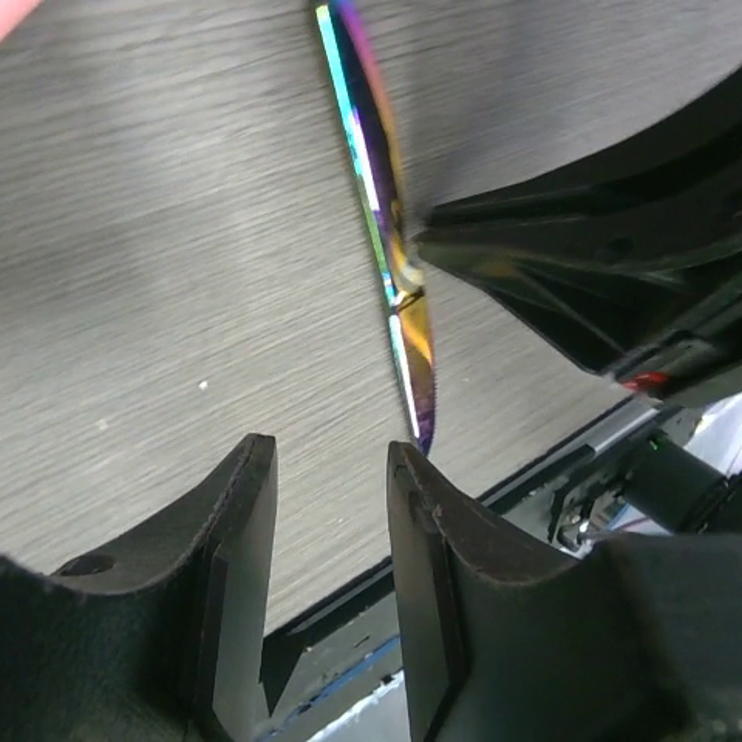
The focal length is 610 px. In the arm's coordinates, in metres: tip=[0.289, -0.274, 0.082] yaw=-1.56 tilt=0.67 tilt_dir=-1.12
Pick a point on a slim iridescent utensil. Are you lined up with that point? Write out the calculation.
Slim iridescent utensil: at (357, 81)
Where the gripper would land if lowered vertically: (205, 330)
Offset right in the image: about 0.055 m
Offset up in the image: about 0.069 m
Image right, in the arm's axes = (cos(yaw), sin(yaw)) = (cos(-1.56), sin(-1.56)) = (0.011, -1.000)
Image up, in the arm's axes = (-sin(yaw), cos(yaw)) = (1.000, 0.011)
Move = offset right * image right + offset up * image up = 0.055 * (0.011, -1.000) + 0.069 * (1.000, 0.011) = (0.070, -0.054) m
Target = tip + move = (0.289, -0.274) + (0.070, -0.054) = (0.359, -0.328) m
Length of the move = sqrt(0.070^2 + (-0.054)^2) = 0.088 m
Lined up (within 0.02 m)? 0.088 >= 0.02, so no
